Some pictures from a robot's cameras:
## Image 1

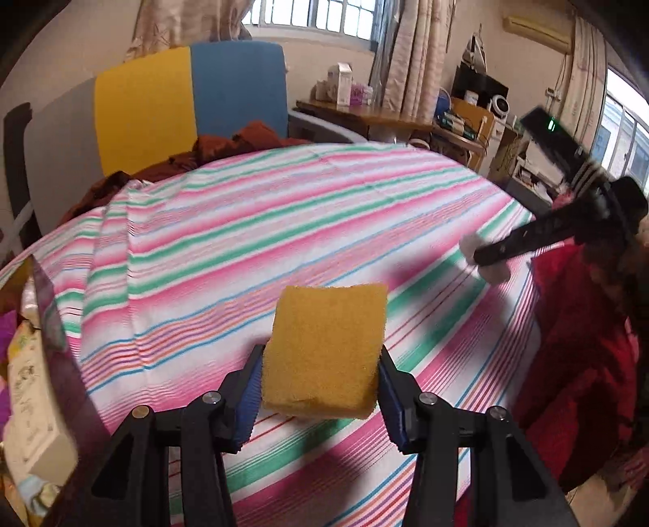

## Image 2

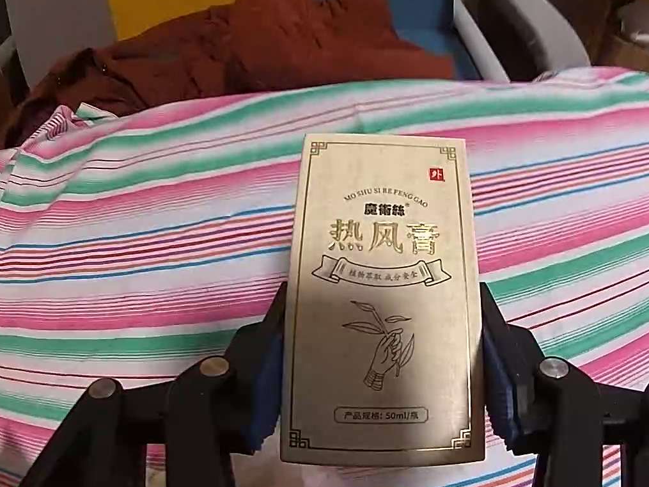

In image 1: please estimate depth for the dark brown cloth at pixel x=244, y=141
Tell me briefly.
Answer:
Close to 0.437 m.
